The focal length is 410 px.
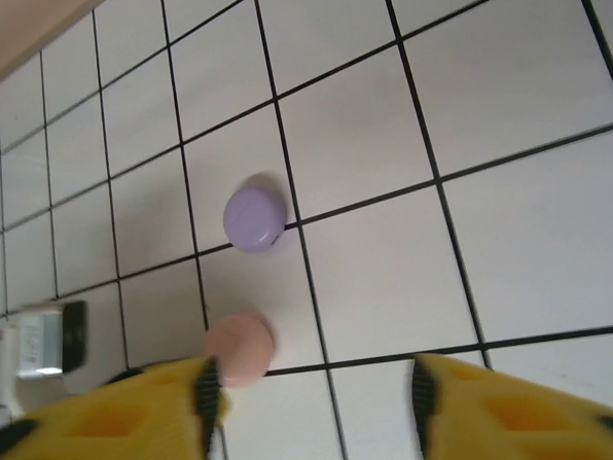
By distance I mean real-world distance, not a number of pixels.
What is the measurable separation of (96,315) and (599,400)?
0.398m

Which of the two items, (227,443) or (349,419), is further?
(227,443)

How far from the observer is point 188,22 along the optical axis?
0.366m

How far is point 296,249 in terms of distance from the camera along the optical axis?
293 mm

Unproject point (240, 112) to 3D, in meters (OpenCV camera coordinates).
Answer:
(-0.054, -0.095, 0.328)

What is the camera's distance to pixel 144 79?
1.273ft

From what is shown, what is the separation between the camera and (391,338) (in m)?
0.255

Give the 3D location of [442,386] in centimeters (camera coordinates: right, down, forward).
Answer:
(2.4, 2.8, 7.3)

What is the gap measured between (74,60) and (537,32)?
454 millimetres

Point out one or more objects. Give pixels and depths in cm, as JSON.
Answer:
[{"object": "purple case", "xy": [254, 219], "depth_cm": 28.9}, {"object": "pale pink case", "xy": [239, 350], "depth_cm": 27.8}]

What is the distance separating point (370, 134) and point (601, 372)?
7.30 inches

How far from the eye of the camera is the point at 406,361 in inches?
9.82

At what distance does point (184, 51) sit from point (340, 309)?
0.269 m

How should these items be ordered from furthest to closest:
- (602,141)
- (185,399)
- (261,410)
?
(261,410), (602,141), (185,399)

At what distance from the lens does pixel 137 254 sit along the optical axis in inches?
14.60

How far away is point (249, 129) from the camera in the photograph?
322 mm

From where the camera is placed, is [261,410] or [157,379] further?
[261,410]

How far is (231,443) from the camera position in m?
0.304
